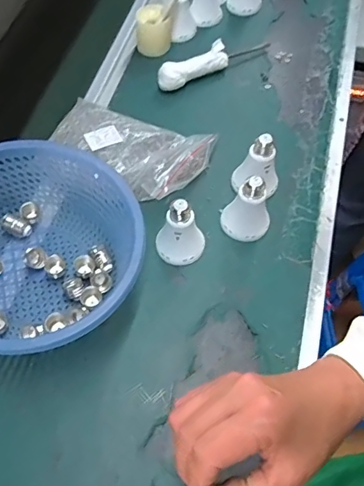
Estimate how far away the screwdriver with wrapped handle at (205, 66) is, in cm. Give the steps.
Endpoints: (160, 90), (269, 43)
Physical size ≈ 20.3 cm
Apparent size = √((269 - 160)² + (90 - 43)²) = 119 px
Focal length ≈ 450 px
Depth = focal length · physical size / apparent size = 450 · 20.3 / 119 = 76.8 cm
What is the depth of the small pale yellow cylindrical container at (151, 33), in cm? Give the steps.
Endpoints: (153, 3), (153, 57)
Physical size ≈ 9.6 cm
Apparent size = 57 - 3 = 54 px
Depth = focal length · physical size / apparent size = 450 · 9.6 / 54 = 80.0 cm
